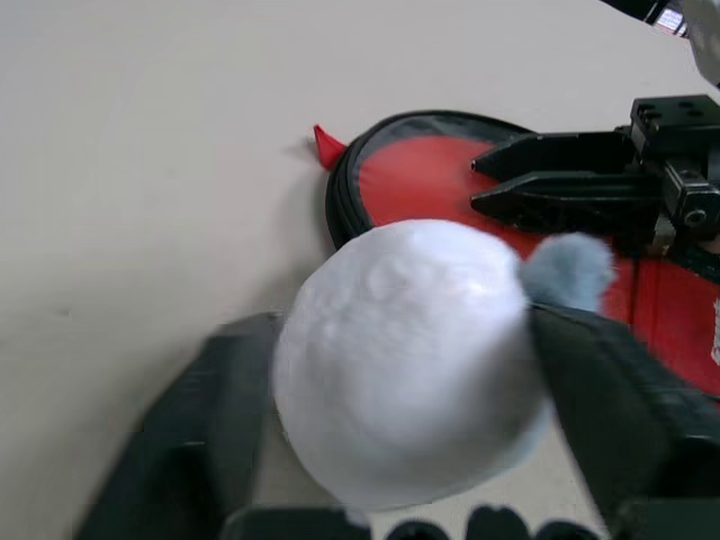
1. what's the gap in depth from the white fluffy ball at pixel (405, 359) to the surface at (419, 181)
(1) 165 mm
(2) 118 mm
2
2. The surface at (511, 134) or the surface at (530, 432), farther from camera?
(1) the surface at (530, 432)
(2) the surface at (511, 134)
2
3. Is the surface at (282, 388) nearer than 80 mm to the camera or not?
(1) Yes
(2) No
2
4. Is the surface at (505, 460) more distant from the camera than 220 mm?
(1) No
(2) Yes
1
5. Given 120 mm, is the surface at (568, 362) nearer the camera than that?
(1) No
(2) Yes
2
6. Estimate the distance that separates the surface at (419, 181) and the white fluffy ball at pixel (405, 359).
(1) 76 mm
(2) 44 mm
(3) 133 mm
3
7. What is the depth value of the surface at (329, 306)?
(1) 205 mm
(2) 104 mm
2
